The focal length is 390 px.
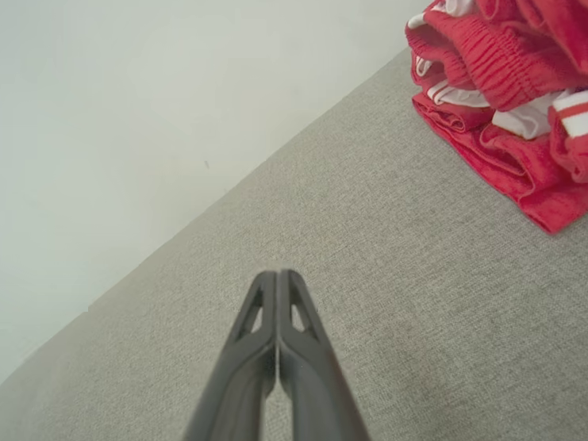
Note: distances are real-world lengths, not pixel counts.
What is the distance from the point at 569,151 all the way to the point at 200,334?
0.797 feet

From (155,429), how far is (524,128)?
27.9 cm

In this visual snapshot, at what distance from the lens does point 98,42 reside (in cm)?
56.0

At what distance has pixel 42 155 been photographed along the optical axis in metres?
0.61

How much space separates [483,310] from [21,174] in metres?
0.70

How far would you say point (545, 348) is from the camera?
0.472 ft

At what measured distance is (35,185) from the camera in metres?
0.63

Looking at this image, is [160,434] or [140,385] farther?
[140,385]

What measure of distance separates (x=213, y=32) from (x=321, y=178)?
0.36 metres

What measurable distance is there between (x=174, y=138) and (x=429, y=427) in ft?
1.91

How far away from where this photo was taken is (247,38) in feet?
1.92

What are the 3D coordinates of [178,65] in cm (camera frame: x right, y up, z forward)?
(-16.8, 22.2, 58.7)

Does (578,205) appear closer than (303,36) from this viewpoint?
Yes

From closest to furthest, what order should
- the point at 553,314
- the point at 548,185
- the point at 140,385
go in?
1. the point at 553,314
2. the point at 548,185
3. the point at 140,385

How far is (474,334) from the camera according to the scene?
16.3 centimetres

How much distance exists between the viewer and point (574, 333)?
142mm

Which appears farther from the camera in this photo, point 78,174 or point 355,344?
point 78,174

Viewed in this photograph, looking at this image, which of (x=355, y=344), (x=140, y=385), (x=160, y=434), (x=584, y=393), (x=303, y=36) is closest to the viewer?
(x=584, y=393)

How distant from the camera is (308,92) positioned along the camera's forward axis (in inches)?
24.74

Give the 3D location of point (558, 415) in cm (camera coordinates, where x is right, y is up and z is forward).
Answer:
(9.4, -6.9, 12.8)

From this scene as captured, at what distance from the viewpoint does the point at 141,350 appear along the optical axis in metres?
0.31

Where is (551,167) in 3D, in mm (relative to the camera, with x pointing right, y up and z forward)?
(111, 23, 170)

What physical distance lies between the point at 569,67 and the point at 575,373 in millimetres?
116
